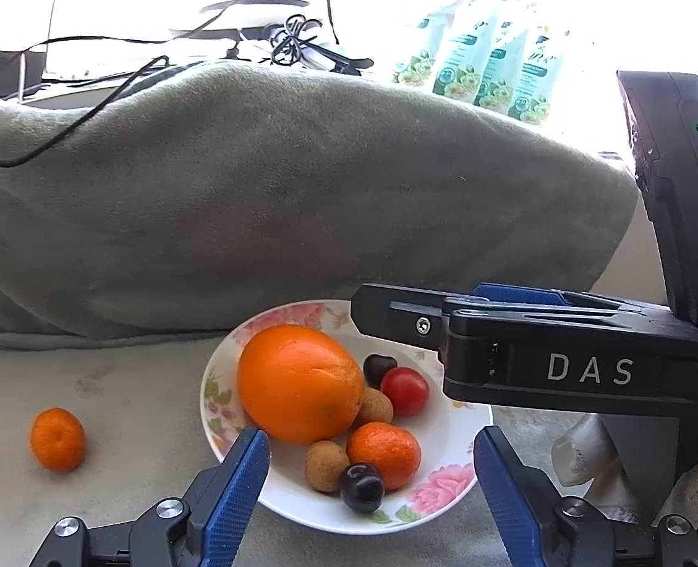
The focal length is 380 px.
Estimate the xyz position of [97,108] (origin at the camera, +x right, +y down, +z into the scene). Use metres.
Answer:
(-0.136, -0.099, 0.157)

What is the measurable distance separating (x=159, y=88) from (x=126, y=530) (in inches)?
7.97

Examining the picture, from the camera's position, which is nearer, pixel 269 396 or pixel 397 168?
pixel 269 396

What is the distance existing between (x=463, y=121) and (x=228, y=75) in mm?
167

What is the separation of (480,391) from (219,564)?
70mm

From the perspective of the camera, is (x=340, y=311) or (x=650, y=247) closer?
(x=340, y=311)

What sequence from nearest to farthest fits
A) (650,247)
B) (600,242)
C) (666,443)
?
1. (666,443)
2. (600,242)
3. (650,247)

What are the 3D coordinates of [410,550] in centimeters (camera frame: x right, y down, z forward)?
(3.1, 13.9, 16.2)

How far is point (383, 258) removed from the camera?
306mm

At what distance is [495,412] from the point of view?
25.9cm

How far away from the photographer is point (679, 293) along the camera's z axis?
0.258 ft

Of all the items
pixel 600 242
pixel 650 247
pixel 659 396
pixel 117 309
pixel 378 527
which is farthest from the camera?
pixel 650 247

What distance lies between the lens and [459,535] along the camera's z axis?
170mm

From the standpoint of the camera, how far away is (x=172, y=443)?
195 mm

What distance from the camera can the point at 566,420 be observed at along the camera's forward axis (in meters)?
0.258

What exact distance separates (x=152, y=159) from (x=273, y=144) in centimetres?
7.2

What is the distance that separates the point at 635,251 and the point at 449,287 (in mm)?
343

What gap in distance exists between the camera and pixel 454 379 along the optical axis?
7.6 cm

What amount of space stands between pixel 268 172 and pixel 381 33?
317 mm

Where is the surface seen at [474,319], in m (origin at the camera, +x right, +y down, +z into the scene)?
(0.026, 0.007, 0.074)

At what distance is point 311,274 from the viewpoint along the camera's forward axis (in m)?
0.289

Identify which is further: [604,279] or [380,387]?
[604,279]

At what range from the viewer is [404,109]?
0.784ft
